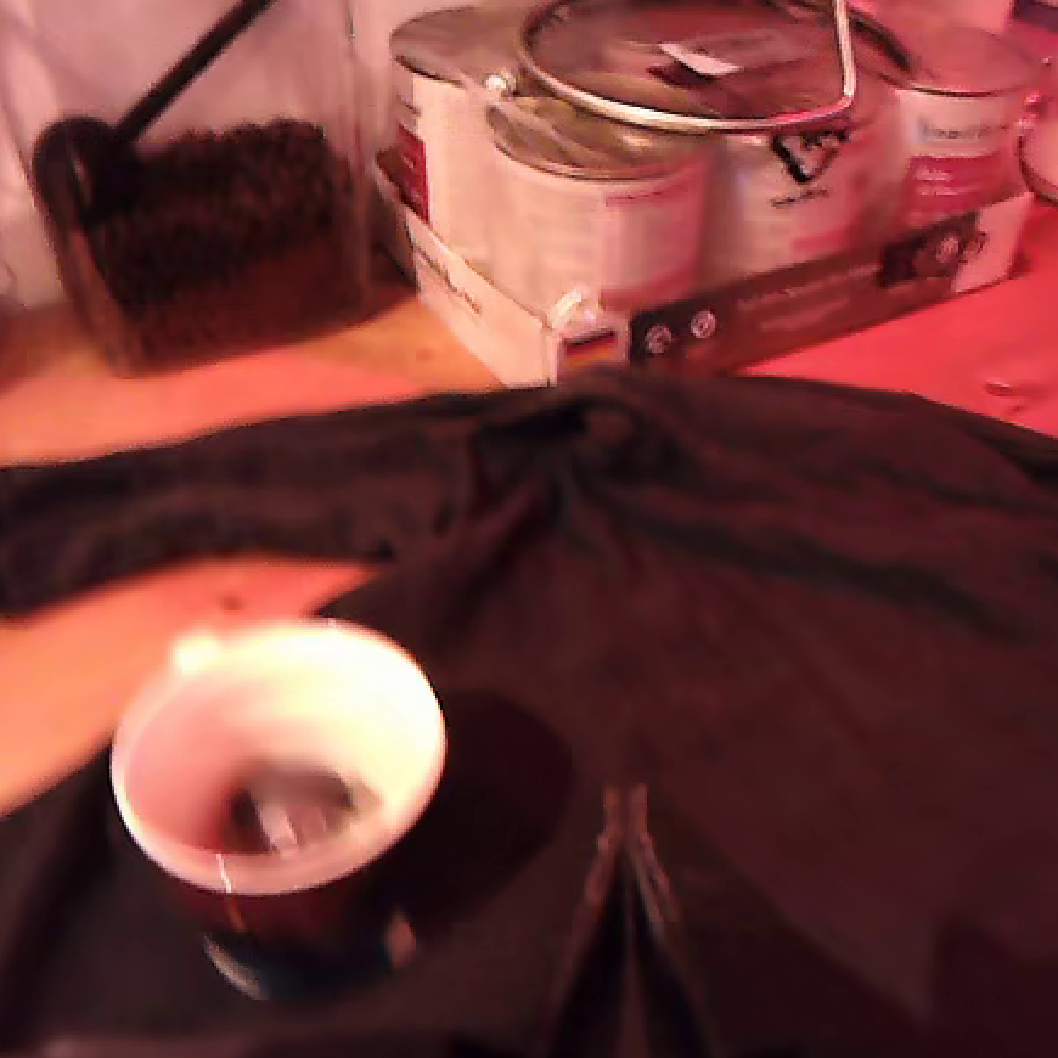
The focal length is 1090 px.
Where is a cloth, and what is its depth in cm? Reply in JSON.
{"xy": [974, 699], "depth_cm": 40.4}
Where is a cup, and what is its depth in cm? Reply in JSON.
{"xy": [324, 694], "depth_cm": 31.7}
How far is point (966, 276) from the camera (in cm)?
61.2
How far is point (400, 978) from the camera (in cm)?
31.7
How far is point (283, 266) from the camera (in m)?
0.54
